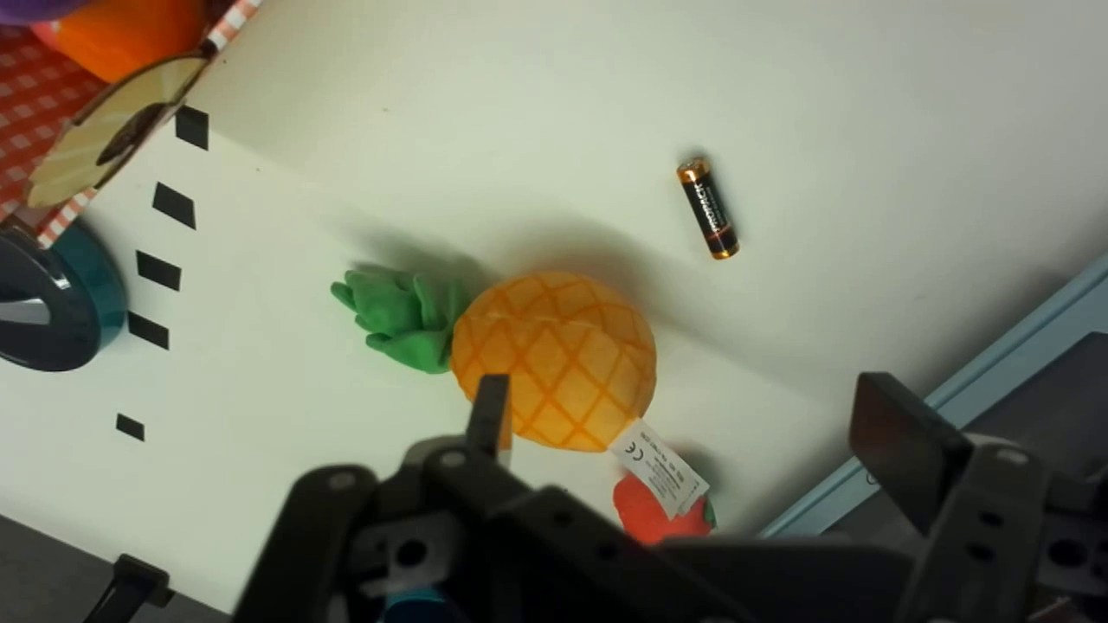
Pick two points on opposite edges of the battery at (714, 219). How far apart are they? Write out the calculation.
Real size ≈ 5.1 cm
Endpoints: (688, 158), (730, 256)
Size in pixels = sqrt((730 - 688)^2 + (256 - 158)^2) = 107 px
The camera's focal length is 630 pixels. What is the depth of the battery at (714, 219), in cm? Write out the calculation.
Distance = focal length * real size / size in pixels = 630 * 5.1 / 107 = 30.0 cm
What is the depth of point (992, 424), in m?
0.30
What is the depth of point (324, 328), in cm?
38.2
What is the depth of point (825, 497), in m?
0.36
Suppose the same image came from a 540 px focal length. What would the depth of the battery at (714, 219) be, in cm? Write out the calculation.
Distance = focal length * real size / size in pixels = 540 * 5.1 / 107 = 25.7 cm
